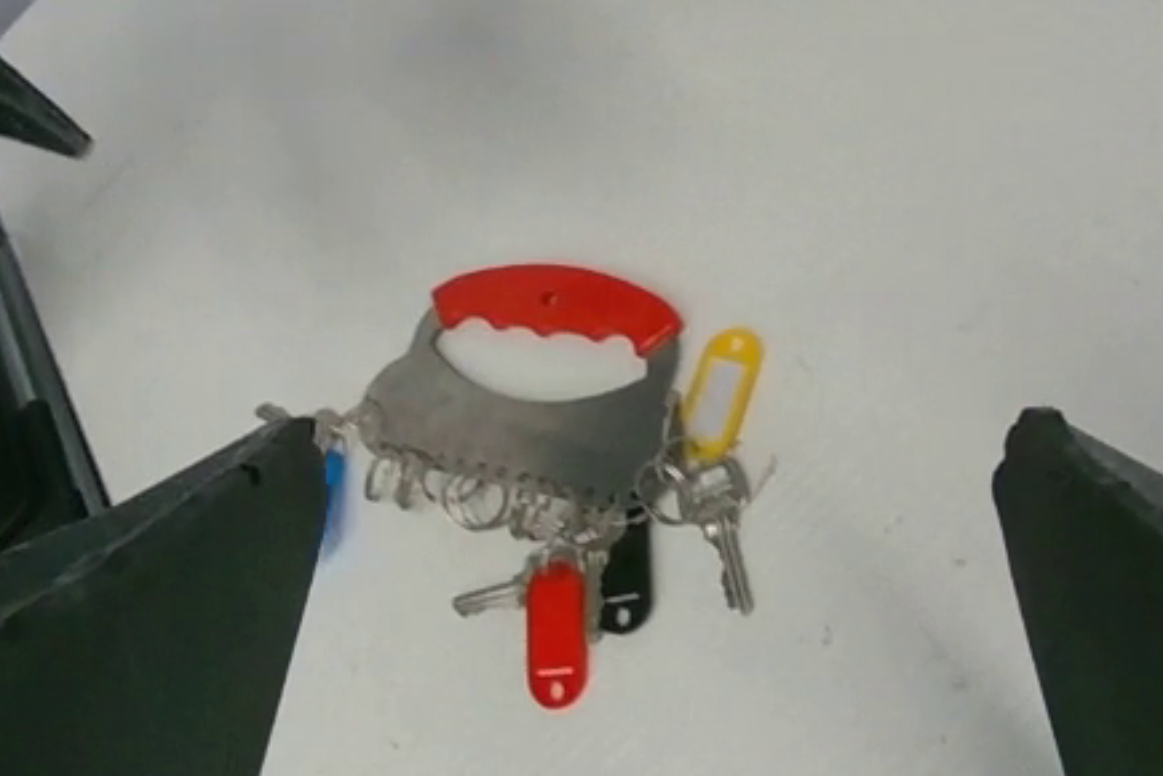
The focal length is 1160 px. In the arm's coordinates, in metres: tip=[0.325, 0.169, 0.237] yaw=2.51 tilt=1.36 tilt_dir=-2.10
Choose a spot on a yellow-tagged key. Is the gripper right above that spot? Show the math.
Yellow-tagged key: at (728, 373)
Spot straight below the gripper: (1018, 671)
Gap right in the image ≈ -0.086 m
Gap up in the image ≈ 0.107 m
Image right, in the arm's axes = (cos(yaw), sin(yaw)) = (cos(2.51), sin(2.51)) = (-0.807, 0.590)
Image up, in the arm's axes = (-sin(yaw), cos(yaw)) = (-0.590, -0.807)
Move = gap right × image right + gap up × image up = -0.086 × (-0.807, 0.590) + 0.107 × (-0.590, -0.807) = (0.006, -0.137) m
Target = tip + move = (0.325, 0.169) + (0.006, -0.137) = (0.331, 0.032) m
Length of the move = √(0.006² + (-0.137)²) = 0.137 m
Lined up (within 0.02 m)? 0.137 ≥ 0.02, so no
